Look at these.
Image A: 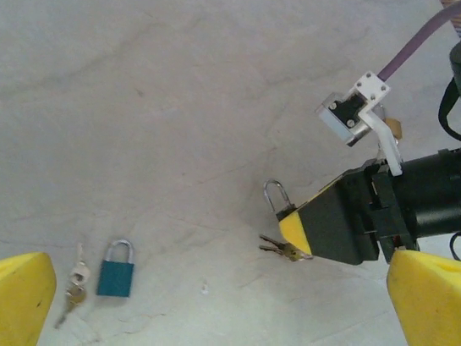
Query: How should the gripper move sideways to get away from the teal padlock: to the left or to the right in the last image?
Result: right
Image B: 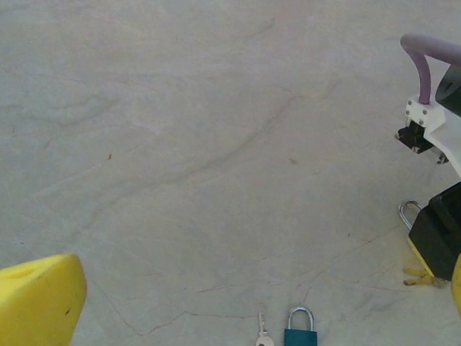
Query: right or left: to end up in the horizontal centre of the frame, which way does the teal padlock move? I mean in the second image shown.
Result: left
